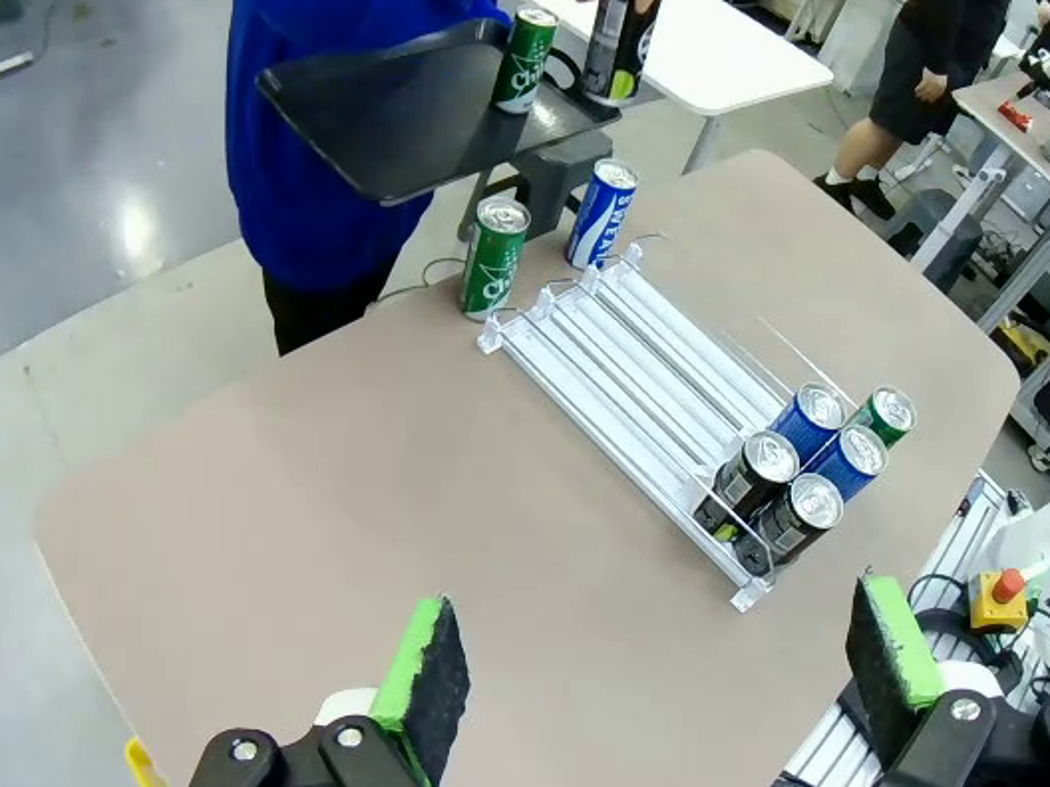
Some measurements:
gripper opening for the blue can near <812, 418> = 6.1 centimeters
